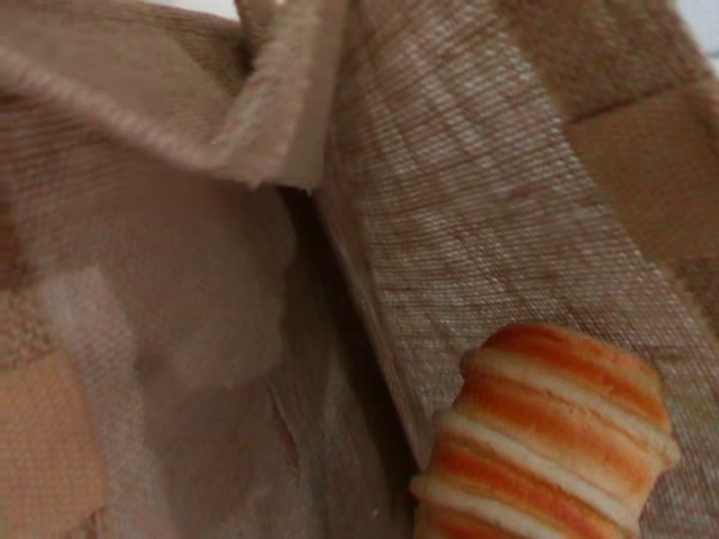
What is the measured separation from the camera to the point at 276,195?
0.287 meters
